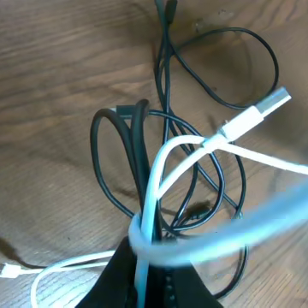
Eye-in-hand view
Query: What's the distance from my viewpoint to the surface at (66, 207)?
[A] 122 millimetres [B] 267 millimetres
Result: B
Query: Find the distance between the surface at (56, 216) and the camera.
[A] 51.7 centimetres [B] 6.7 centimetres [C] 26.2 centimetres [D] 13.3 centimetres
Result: C
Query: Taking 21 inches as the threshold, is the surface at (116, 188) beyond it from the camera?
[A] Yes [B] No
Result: B
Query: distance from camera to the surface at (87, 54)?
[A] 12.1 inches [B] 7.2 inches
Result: A
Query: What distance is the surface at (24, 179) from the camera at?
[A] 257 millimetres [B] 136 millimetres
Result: A
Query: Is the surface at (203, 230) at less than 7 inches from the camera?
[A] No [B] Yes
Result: A
